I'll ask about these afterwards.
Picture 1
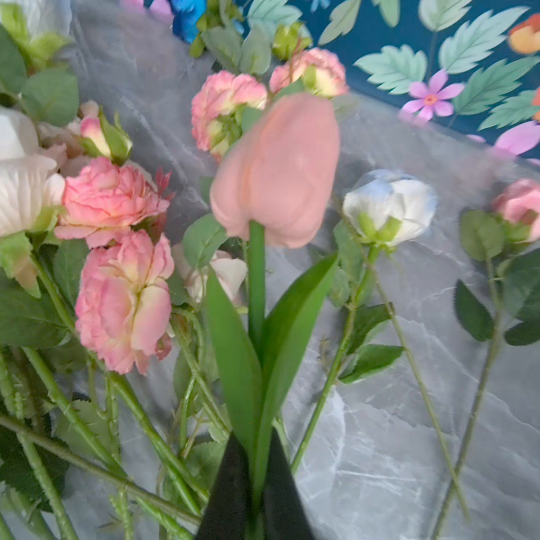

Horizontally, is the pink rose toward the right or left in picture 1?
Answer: Left.
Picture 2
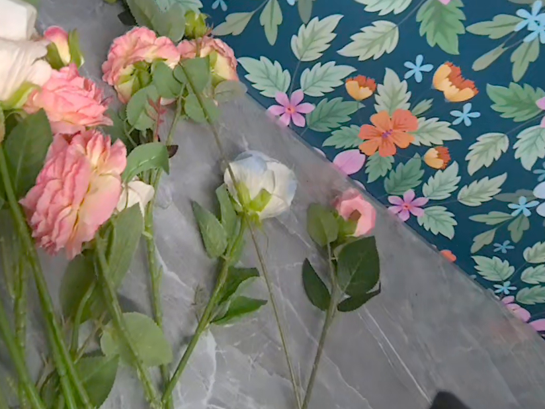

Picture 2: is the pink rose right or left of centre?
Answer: Left.
